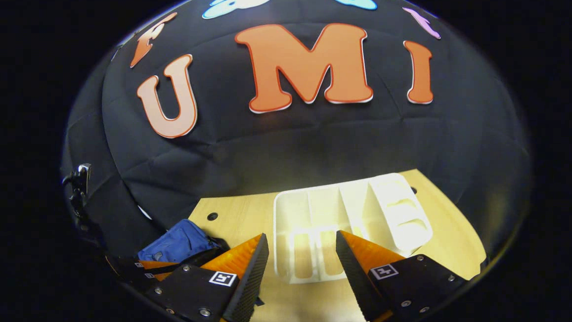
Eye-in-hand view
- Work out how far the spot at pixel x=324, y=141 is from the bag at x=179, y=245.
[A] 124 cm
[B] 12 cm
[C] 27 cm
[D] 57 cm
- D
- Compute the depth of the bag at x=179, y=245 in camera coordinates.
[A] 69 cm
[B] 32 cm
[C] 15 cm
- B
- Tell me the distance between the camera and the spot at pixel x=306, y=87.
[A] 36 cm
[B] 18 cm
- A
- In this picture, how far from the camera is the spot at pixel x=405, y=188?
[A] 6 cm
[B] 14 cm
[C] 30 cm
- C
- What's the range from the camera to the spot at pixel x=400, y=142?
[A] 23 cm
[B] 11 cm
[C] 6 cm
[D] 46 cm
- D
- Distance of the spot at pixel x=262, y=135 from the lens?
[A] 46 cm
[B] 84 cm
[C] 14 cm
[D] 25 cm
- A
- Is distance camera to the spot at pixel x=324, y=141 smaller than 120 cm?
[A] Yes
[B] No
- A
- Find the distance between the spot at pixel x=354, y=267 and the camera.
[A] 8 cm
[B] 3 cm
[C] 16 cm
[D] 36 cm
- A
